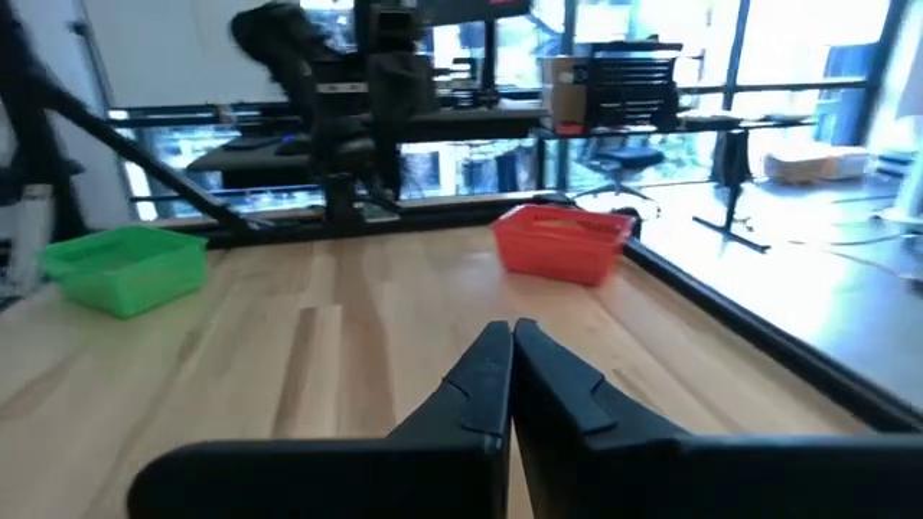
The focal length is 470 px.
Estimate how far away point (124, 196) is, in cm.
303.6
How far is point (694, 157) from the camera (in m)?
3.74
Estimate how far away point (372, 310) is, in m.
0.49
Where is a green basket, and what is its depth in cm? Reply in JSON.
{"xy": [130, 283], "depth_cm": 47.3}
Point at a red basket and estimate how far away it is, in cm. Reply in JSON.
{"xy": [558, 244], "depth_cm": 52.9}
